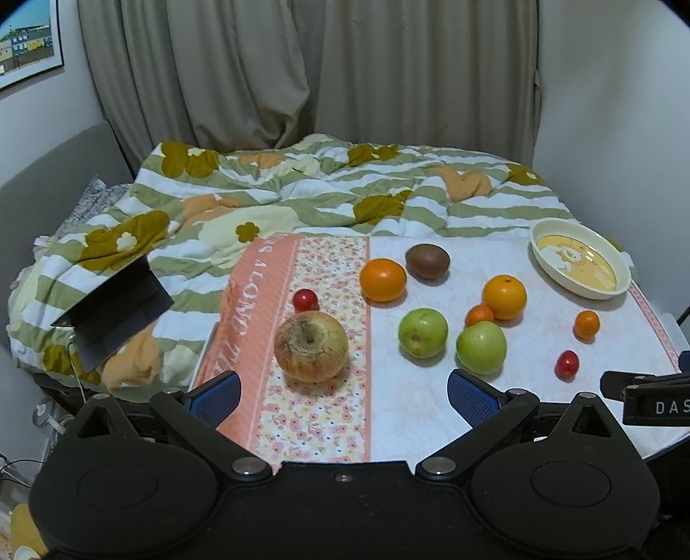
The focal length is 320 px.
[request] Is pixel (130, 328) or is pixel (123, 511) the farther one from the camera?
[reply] pixel (130, 328)
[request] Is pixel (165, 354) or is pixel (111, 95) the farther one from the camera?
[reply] pixel (111, 95)
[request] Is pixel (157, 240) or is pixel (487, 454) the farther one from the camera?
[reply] pixel (157, 240)
